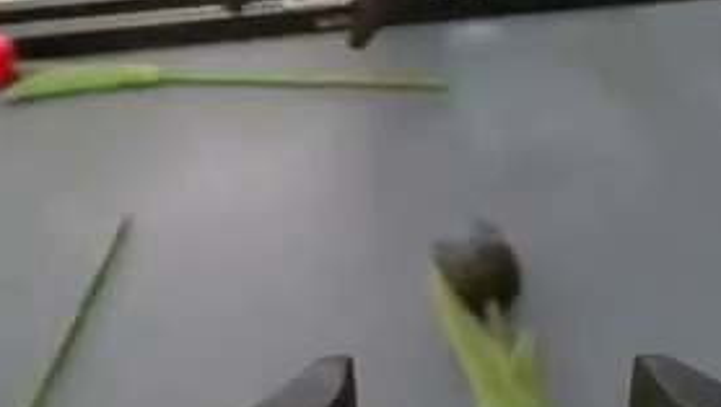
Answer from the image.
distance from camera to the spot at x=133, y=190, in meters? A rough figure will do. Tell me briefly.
Looking through the camera, the spot at x=133, y=190 is about 0.47 meters away.
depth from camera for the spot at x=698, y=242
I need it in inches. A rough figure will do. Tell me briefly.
From where the picture was taken, the spot at x=698, y=242 is about 15 inches away.
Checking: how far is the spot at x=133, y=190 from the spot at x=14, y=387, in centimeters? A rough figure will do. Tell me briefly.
Taking depth into account, the spot at x=133, y=190 and the spot at x=14, y=387 are 14 centimeters apart.
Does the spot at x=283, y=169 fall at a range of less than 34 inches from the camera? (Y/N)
Y
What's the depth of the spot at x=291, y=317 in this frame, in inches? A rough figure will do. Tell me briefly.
The distance between the lens and the spot at x=291, y=317 is 15 inches.
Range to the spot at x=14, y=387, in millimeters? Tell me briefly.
The camera is separated from the spot at x=14, y=387 by 356 millimeters.
